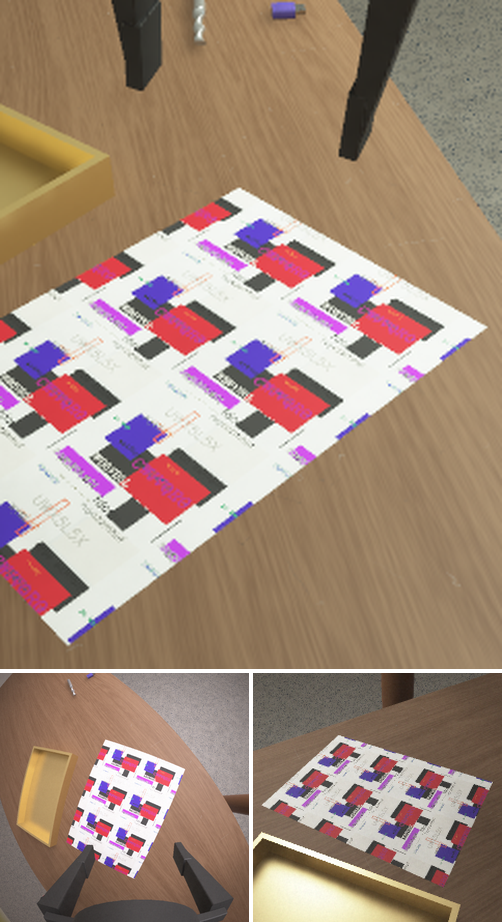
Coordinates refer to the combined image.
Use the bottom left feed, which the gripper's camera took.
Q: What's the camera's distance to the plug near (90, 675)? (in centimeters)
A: The plug near (90, 675) sits about 36.3 cm away.
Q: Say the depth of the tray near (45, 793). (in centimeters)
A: Close to 39.1 cm.
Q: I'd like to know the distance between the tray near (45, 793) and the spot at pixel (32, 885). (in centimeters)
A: Just about 213.1 cm.
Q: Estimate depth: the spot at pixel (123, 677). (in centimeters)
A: The spot at pixel (123, 677) sits about 133.4 cm away.
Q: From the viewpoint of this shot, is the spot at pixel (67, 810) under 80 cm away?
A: yes
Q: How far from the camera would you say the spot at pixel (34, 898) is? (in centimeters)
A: Estimated at 161.9 cm.
